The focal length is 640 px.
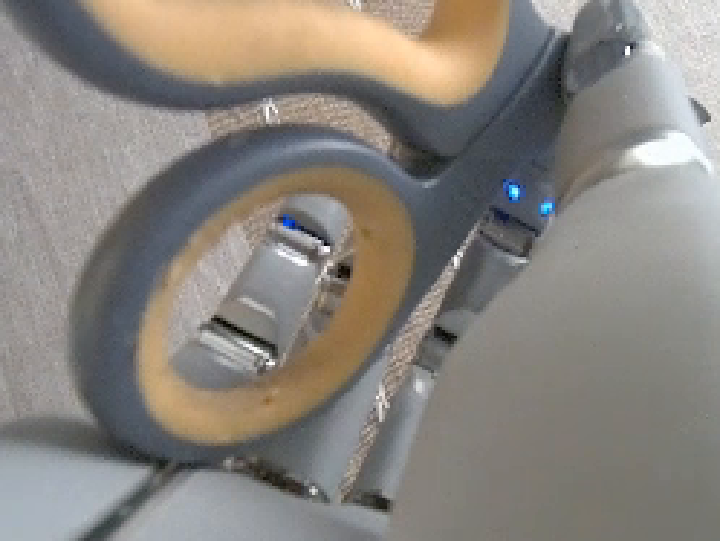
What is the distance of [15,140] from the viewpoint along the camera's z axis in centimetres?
59.7

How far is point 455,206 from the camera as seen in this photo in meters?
0.104

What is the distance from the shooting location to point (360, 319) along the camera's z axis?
0.333 feet

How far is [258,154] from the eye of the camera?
0.078m

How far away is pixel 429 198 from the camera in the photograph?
0.327 ft

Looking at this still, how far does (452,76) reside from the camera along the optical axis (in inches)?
3.70

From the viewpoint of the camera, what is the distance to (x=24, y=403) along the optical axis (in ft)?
1.703

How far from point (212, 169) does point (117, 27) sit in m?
0.015

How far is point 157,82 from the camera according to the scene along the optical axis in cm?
6.9

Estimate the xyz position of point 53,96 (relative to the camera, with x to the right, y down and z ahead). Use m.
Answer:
(-0.247, -0.128, 0.613)

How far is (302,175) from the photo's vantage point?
0.082 m

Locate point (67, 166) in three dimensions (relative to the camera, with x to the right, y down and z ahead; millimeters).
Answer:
(-229, -73, 589)

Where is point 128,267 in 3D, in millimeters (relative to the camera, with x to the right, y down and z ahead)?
(-23, 0, 72)
